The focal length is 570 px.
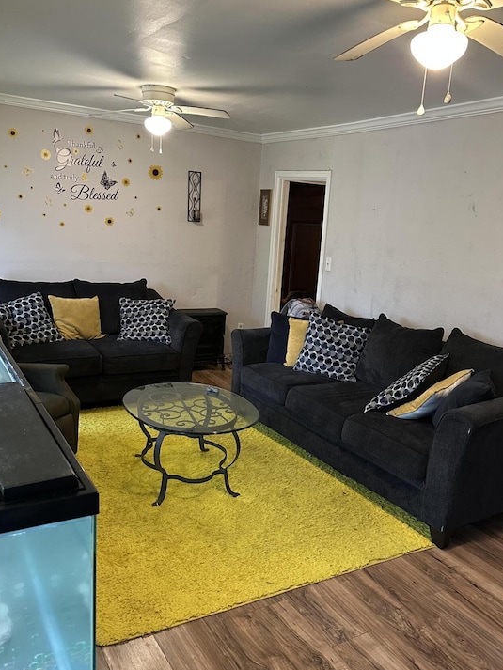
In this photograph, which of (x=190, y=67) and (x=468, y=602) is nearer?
(x=468, y=602)

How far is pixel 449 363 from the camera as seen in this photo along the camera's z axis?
355 cm

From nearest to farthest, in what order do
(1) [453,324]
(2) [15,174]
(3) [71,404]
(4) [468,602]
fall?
(4) [468,602], (3) [71,404], (1) [453,324], (2) [15,174]

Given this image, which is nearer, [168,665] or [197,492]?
[168,665]

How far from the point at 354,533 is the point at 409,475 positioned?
411 mm

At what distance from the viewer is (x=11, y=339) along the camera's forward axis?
4284 mm

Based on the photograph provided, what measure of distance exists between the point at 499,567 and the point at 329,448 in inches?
47.2

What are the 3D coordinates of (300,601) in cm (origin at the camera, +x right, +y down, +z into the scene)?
(21, 113, 237)

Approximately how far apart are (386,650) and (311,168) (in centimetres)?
423

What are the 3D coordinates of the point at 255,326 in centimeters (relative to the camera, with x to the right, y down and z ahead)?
(4, -9, 621)

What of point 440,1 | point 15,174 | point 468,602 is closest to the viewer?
point 440,1

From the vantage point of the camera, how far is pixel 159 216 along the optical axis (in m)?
5.60

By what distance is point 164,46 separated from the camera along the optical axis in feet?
9.60

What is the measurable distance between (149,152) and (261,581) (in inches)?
165

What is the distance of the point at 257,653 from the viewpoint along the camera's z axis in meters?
2.07

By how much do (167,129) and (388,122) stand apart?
1.72m

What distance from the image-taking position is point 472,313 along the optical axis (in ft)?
12.7

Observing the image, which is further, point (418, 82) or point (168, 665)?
point (418, 82)

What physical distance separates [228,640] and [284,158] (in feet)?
15.2

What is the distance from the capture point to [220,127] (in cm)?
549

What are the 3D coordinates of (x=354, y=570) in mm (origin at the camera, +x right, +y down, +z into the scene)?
(482, 1100, 2608)

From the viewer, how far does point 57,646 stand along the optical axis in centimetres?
119

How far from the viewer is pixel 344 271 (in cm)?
501
